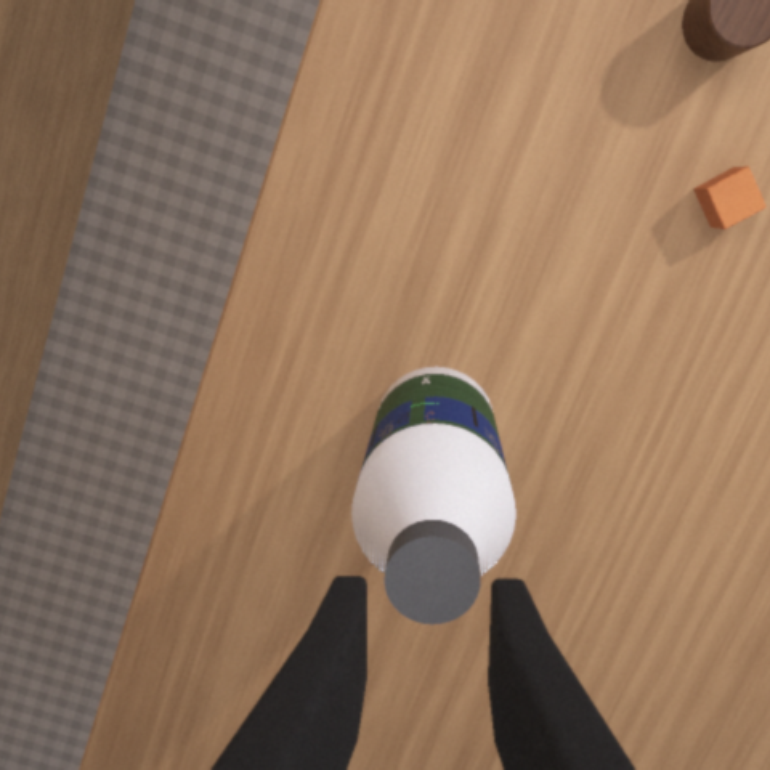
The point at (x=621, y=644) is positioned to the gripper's right.
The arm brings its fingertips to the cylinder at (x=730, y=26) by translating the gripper 124 millimetres right, 142 millimetres up and 230 millimetres forward.
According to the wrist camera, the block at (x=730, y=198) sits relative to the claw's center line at 72 millimetres up.
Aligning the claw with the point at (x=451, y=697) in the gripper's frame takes 10 millimetres right and 203 millimetres down.
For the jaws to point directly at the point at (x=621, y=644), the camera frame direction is down.
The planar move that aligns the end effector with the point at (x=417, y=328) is 8 millimetres left and 9 millimetres up.
